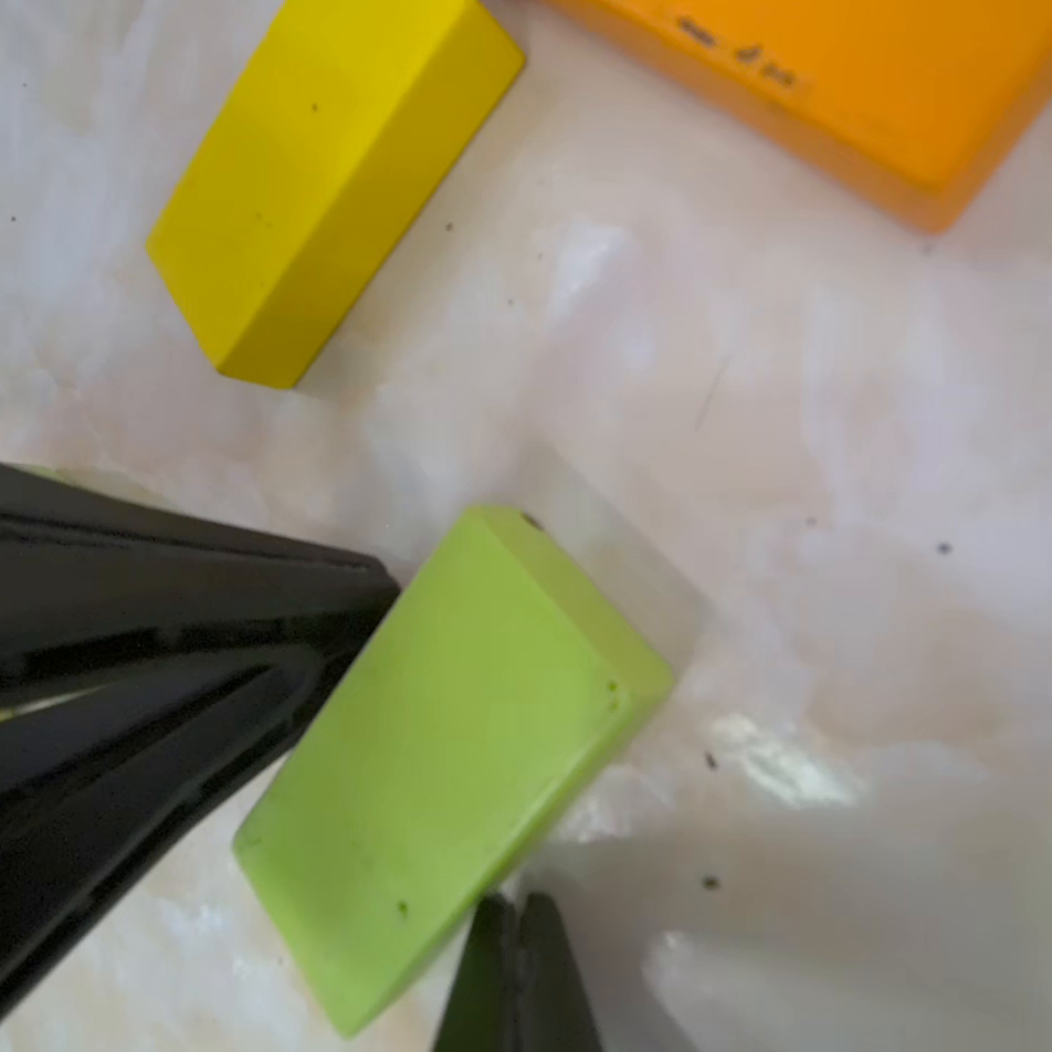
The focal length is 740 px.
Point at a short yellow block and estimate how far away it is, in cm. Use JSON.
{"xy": [379, 72], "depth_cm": 9.8}
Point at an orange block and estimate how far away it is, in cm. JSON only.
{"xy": [880, 21], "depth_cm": 6.9}
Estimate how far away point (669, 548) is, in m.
0.09
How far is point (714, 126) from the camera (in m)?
0.09
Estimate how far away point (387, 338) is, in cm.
11.5
